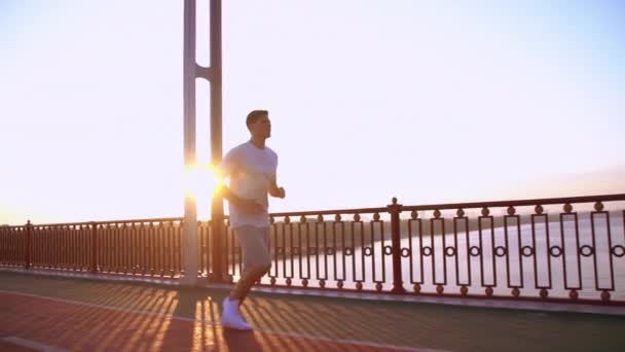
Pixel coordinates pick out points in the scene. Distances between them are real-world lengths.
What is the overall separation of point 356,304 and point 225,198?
251 cm

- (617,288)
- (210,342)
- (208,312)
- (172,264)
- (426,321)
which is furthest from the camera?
(617,288)

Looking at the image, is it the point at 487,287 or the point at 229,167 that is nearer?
the point at 229,167

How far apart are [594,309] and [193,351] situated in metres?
3.65

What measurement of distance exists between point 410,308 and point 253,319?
1.71 metres

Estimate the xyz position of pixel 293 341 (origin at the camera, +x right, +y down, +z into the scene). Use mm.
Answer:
(-148, 1286, 4023)

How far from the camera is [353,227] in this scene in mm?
7020

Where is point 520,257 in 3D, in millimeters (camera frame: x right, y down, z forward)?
(2370, 930, 5879)

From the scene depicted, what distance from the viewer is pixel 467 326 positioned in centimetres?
446

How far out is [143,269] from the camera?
32.8 feet

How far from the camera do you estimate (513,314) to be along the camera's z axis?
499 centimetres

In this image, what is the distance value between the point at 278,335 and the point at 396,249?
8.68 feet

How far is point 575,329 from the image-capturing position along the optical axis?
164 inches

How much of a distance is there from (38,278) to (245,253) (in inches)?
349

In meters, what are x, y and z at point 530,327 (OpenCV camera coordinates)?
(1.83, 1.27, 4.32)

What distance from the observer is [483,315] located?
16.4ft

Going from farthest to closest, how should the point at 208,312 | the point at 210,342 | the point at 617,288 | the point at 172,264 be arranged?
the point at 617,288
the point at 172,264
the point at 208,312
the point at 210,342

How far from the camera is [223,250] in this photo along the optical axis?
8.27m

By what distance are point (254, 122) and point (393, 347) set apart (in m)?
2.13

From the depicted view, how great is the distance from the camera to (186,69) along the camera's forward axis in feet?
26.5

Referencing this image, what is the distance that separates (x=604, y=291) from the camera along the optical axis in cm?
495

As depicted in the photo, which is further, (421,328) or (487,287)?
(487,287)

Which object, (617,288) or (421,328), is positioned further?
(617,288)
